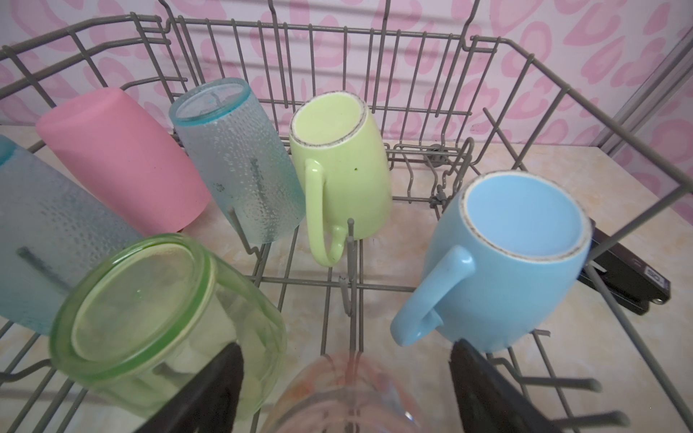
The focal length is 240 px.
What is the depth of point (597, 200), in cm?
36.7
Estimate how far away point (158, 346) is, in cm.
9.4
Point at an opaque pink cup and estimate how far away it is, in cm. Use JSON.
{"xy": [120, 157], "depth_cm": 17.8}
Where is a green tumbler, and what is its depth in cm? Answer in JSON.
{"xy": [142, 300], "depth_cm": 10.8}
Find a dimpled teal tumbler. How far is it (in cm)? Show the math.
Location: (232, 157)
Edge pixels: (204, 182), (280, 139)
Apparent size = √((280 − 204)² + (182 − 139)²) = 87 px
True size ≈ 6.6 cm
Depth = focal length × true size / apparent size = 240 × 6.6 / 87 = 18.2 cm
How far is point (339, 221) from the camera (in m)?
0.198
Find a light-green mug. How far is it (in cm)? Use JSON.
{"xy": [337, 149], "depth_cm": 16.0}
